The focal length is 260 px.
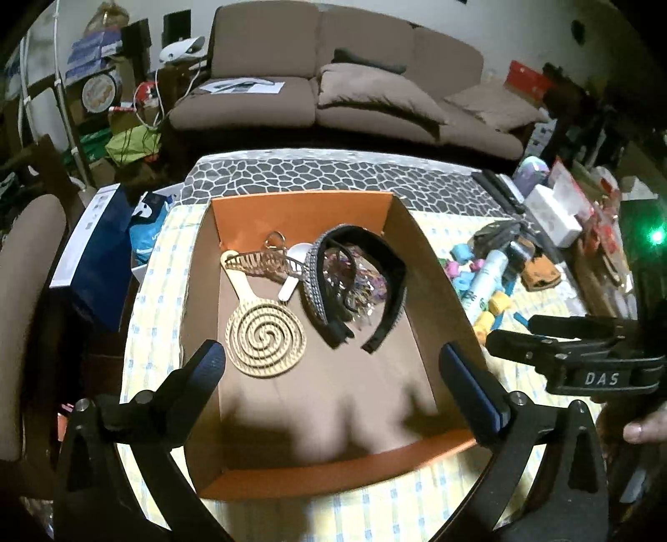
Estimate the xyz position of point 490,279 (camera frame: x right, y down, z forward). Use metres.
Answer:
(0.219, 0.014, 0.306)

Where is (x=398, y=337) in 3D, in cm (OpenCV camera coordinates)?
(8.0, 8.1, 29.3)

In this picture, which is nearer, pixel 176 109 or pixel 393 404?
pixel 393 404

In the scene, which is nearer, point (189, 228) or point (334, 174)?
point (189, 228)

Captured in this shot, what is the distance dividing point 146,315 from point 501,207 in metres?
0.76

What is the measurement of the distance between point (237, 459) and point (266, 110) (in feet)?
3.31

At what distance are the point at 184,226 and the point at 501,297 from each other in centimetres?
50.0

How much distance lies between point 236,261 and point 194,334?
0.446 ft

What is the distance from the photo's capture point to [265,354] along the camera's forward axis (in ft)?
0.80

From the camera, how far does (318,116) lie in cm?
87.3

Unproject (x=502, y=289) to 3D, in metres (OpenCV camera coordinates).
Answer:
(0.275, 0.033, 0.348)

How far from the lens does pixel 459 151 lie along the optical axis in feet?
3.50

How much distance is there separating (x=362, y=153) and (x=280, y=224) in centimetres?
36.5

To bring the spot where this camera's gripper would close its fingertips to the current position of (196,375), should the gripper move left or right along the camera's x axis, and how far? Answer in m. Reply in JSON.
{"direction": "left", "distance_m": 0.050}

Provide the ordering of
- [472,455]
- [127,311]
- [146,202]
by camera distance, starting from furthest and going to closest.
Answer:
[146,202], [127,311], [472,455]

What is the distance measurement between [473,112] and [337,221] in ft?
4.68

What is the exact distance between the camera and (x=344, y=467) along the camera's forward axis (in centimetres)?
17.5

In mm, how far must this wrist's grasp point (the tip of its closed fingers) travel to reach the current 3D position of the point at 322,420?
151

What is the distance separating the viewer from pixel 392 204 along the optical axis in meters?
0.33

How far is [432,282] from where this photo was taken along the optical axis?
0.860ft

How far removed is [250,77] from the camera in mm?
1077

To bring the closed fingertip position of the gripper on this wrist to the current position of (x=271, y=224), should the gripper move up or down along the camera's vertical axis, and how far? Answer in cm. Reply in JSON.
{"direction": "up", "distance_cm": 9.1}

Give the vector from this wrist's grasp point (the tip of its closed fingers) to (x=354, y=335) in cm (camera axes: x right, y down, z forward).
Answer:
(2.4, 3.5, 13.1)

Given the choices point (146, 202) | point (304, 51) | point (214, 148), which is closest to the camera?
point (146, 202)

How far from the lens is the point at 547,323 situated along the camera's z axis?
0.17 meters

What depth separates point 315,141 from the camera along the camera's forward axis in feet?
3.17

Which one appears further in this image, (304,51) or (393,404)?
(304,51)
